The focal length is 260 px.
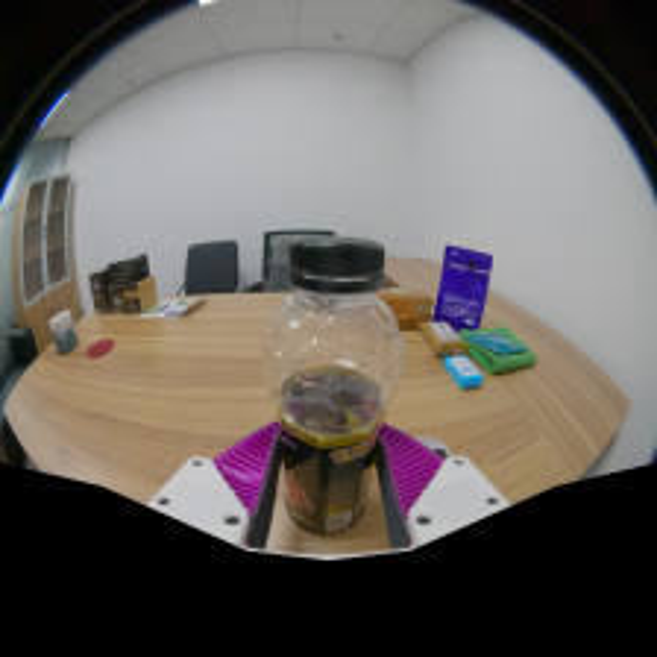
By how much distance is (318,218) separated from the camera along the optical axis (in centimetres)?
169.3

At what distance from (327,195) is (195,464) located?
1833mm

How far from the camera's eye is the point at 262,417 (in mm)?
308

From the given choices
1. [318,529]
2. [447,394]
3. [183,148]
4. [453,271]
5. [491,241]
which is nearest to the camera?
[318,529]

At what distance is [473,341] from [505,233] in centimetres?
78.8

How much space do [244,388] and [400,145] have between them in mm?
1977

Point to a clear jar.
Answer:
[332, 397]

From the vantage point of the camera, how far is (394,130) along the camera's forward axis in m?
1.463

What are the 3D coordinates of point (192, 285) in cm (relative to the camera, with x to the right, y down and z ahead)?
(-91.8, -27.4, 151.6)

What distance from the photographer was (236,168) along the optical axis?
1.476 m

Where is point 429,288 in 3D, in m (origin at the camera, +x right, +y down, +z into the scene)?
(0.374, -0.144, 0.907)

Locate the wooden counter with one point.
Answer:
(206, 368)

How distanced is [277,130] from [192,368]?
5.867 feet

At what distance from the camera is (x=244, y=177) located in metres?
1.512

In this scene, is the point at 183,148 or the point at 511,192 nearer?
the point at 511,192

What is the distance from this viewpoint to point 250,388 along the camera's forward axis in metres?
0.361

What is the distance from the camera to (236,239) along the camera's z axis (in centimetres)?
168.8

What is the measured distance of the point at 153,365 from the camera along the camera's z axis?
1.280 feet

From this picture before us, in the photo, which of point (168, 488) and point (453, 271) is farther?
point (453, 271)
